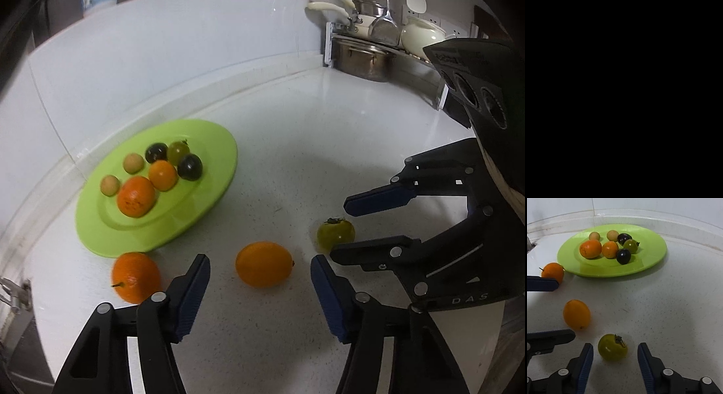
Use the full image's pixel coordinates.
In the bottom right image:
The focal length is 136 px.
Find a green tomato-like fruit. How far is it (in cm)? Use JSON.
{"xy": [613, 346], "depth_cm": 12.3}
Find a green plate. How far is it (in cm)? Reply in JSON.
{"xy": [653, 255], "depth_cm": 21.6}
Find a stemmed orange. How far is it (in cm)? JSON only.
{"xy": [552, 272], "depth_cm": 18.7}
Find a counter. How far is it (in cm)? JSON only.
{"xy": [701, 312], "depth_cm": 16.2}
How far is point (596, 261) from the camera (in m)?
0.234
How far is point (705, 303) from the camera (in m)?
0.170
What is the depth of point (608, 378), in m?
0.126
